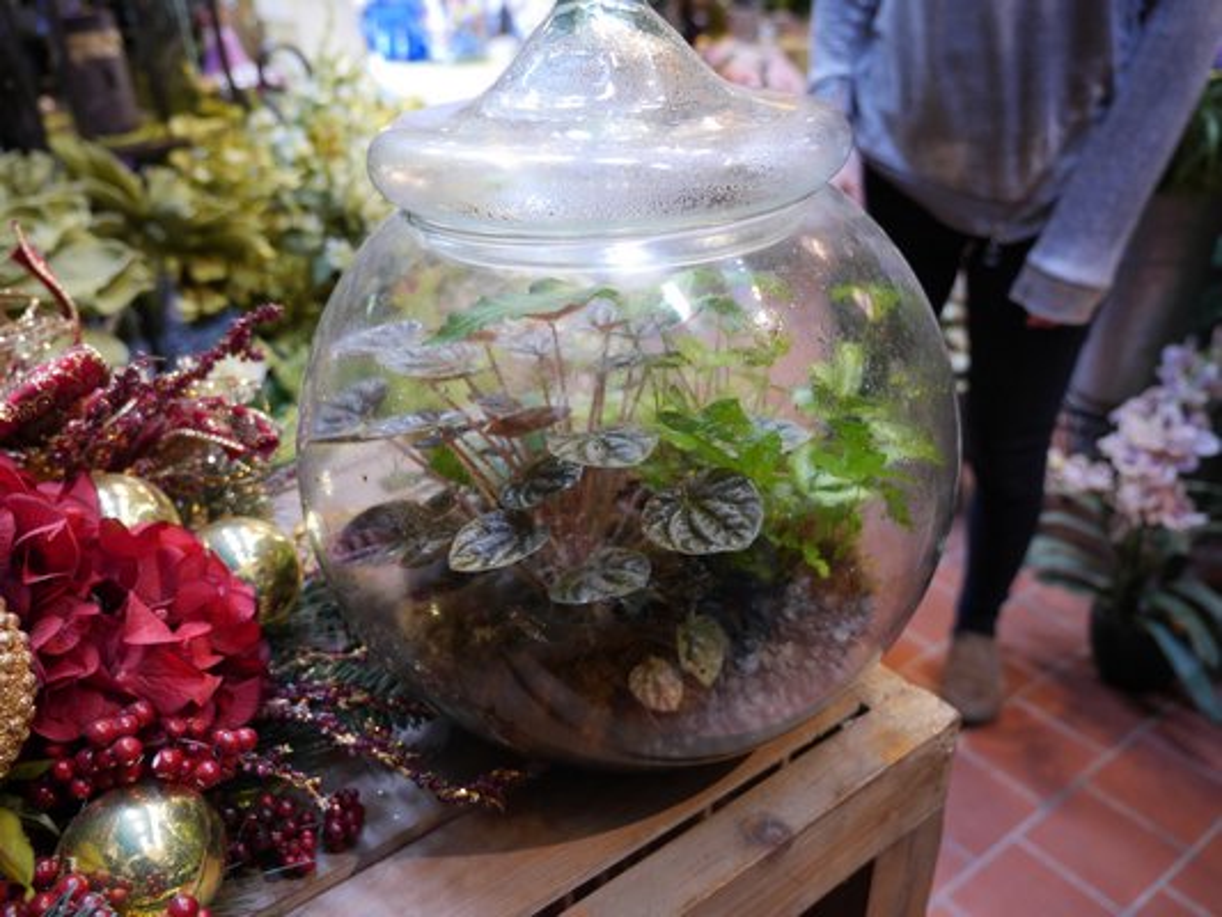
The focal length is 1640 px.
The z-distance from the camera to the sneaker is 2.01 metres.
